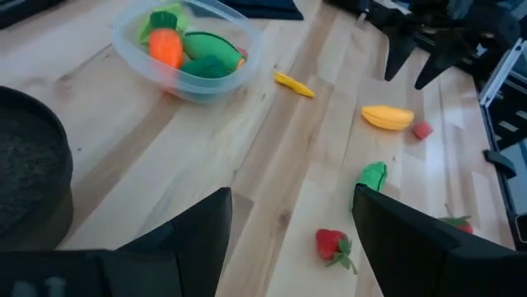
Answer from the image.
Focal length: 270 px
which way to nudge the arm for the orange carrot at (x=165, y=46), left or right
Left.

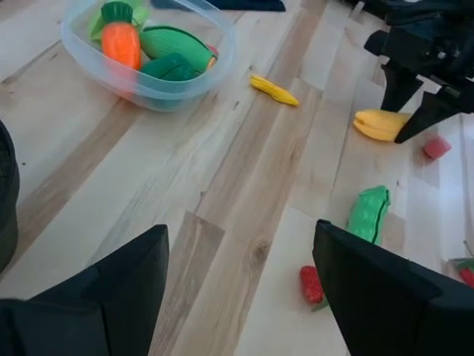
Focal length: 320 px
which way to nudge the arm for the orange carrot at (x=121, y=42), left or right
Left.

